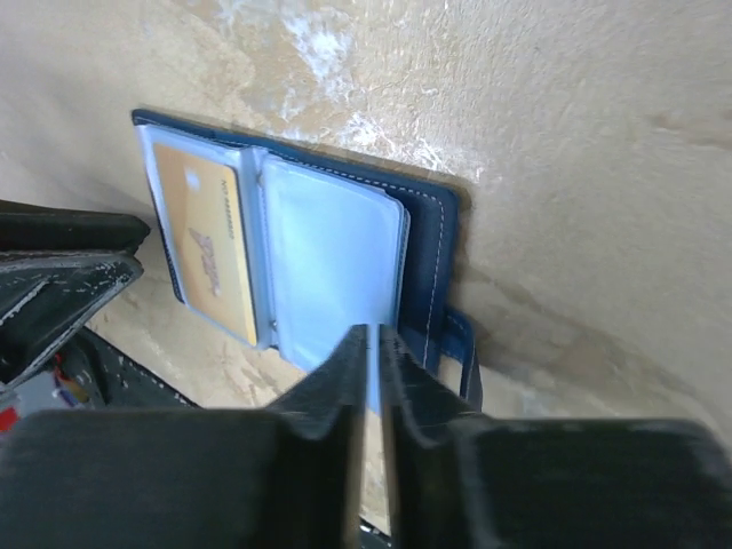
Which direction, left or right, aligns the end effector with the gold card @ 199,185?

Left

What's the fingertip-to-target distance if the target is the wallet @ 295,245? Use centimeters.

4.5 centimeters

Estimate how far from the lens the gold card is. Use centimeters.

17.9 centimeters

